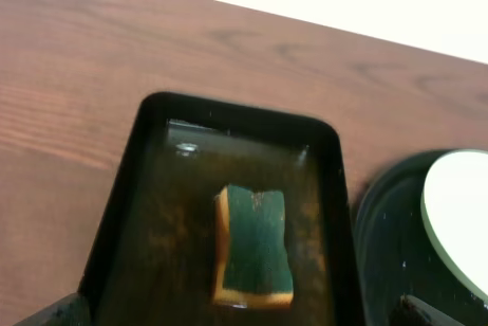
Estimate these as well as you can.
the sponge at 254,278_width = 5 centimetres
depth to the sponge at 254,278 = 24 centimetres
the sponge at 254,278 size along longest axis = 9 centimetres
